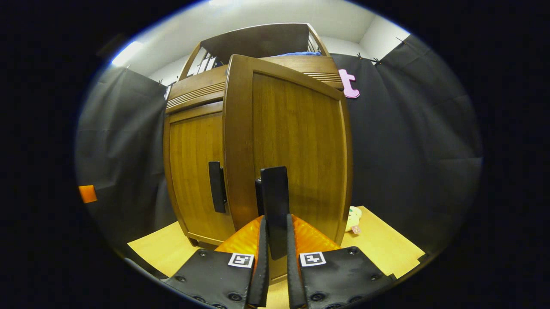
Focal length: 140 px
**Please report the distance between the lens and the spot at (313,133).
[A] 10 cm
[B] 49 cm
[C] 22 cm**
[C] 22 cm

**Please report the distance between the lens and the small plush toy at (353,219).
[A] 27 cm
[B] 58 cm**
[B] 58 cm

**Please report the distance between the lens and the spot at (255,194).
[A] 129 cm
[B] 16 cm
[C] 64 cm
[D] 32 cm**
[B] 16 cm

